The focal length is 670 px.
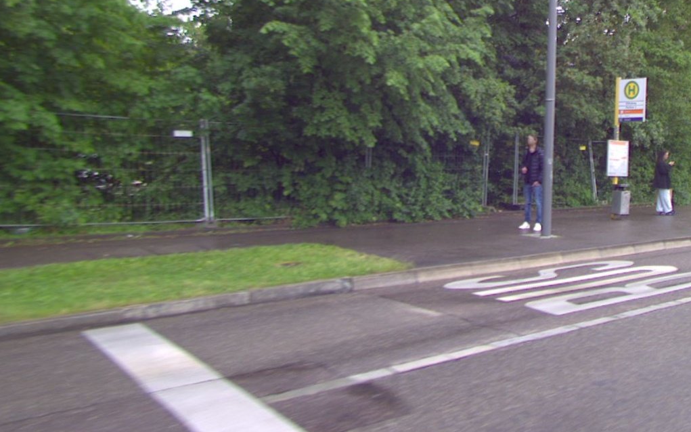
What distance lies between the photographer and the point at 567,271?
369 inches

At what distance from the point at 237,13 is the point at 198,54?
1.65 meters

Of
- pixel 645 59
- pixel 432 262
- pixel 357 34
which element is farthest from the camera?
pixel 645 59

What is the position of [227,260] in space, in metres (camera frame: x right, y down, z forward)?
(-1.55, 0.56, 9.49)

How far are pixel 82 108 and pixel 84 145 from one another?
0.72 meters

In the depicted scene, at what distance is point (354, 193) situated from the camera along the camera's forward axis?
46.5ft

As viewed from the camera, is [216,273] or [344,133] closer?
[216,273]

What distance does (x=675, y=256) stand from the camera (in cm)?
1049

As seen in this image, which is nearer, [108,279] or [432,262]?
[108,279]

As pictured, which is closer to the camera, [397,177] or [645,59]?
[397,177]

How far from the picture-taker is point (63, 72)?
12749 mm

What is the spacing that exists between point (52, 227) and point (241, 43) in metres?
4.61

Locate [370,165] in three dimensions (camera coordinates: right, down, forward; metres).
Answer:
(0.56, -1.06, 14.70)

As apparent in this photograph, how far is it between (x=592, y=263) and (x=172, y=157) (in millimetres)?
7830

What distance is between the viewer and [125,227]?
1234 centimetres

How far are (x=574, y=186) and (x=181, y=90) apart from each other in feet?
36.9

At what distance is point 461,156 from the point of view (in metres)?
16.5

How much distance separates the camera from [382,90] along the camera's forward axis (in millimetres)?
12616

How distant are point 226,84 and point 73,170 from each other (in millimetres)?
3652

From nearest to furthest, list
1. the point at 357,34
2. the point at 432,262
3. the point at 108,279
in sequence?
the point at 108,279 < the point at 432,262 < the point at 357,34

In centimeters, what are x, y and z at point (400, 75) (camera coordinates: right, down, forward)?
(97, -237, 1166)

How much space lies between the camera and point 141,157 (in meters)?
13.3

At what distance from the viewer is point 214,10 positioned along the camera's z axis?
13.5 metres
